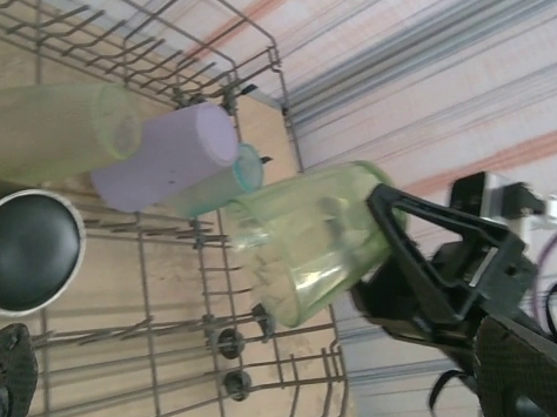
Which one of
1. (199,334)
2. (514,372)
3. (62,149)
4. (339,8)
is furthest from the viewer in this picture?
(339,8)

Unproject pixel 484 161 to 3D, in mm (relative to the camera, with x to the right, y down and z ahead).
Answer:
(347, -80, 792)

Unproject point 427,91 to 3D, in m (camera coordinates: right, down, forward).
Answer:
(0.272, -0.217, 0.849)

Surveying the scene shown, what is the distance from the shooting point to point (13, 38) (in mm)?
453

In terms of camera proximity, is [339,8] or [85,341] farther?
[339,8]

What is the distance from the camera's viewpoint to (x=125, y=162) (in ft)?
1.35

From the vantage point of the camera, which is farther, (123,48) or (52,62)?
(123,48)

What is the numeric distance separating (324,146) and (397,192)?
0.70 metres

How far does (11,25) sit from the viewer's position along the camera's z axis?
455 millimetres

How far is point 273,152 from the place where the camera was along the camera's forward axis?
850 mm

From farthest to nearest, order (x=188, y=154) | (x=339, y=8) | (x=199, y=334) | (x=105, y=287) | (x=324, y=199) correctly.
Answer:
(x=339, y=8) > (x=199, y=334) > (x=105, y=287) > (x=188, y=154) > (x=324, y=199)

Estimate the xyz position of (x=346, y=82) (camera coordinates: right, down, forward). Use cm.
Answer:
(13.4, -25.2, 91.5)

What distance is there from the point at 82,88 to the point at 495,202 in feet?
0.98

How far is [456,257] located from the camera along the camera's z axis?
267mm

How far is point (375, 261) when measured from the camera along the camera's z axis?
0.910ft

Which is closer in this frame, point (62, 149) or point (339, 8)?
point (62, 149)

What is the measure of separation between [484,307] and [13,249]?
0.27 meters

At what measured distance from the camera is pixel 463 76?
81.7 centimetres

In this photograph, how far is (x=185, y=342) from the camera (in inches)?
20.63

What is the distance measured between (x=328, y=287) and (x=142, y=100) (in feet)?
1.42

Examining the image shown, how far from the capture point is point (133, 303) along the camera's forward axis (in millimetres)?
481

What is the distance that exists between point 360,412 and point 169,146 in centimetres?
68.6

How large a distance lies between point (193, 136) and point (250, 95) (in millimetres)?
520
